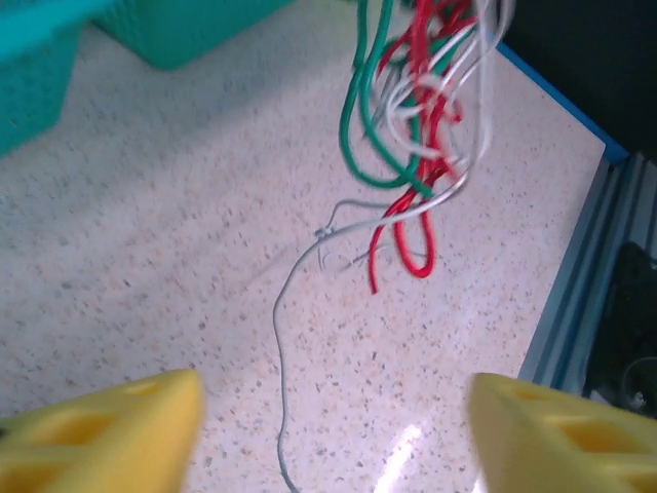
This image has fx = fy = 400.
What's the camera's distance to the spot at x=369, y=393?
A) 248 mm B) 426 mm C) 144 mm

A

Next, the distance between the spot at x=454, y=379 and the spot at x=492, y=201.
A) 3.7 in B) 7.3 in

B

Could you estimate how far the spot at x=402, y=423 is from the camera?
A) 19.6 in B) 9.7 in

B

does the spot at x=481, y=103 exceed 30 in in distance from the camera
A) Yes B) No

B

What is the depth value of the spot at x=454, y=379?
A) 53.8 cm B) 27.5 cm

B

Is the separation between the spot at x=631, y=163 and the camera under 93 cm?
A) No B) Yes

B

